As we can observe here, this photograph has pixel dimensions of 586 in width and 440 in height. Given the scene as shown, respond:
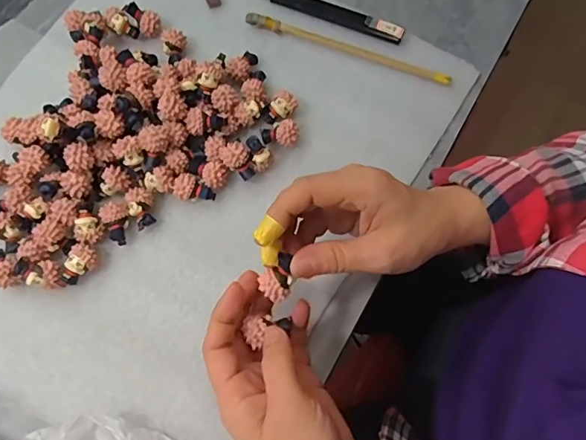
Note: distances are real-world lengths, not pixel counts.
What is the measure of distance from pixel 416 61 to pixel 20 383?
0.393 metres

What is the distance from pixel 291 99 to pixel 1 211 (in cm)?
23.3

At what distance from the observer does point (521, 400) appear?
252mm

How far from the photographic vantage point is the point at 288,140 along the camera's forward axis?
0.375 metres

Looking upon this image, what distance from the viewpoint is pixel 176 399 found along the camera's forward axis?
1.085ft

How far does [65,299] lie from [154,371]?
0.084 meters

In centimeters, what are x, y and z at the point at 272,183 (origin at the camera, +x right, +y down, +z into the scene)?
(-1.6, -2.9, 37.9)

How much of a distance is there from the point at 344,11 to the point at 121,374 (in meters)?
0.346

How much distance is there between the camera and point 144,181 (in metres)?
0.363

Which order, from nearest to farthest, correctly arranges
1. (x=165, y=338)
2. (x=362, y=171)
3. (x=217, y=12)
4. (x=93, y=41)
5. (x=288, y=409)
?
(x=288, y=409) < (x=362, y=171) < (x=165, y=338) < (x=93, y=41) < (x=217, y=12)

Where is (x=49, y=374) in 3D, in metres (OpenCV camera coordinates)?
(-0.169, 0.107, 0.336)

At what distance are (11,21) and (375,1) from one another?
33.0cm

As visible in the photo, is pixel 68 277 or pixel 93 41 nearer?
pixel 68 277

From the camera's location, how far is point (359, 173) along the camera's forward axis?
27.1cm

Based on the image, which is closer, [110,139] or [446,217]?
[446,217]

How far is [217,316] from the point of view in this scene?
27.7 centimetres

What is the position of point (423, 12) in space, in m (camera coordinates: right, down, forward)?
(0.121, -0.192, 0.435)

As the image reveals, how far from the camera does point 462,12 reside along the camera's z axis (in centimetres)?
43.5

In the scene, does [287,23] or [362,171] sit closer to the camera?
[362,171]

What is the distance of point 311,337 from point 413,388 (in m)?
0.143

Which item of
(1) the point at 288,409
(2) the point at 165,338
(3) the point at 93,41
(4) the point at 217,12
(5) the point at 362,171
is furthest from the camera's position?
(4) the point at 217,12

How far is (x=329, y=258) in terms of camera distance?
275 millimetres

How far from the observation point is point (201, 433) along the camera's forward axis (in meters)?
0.322
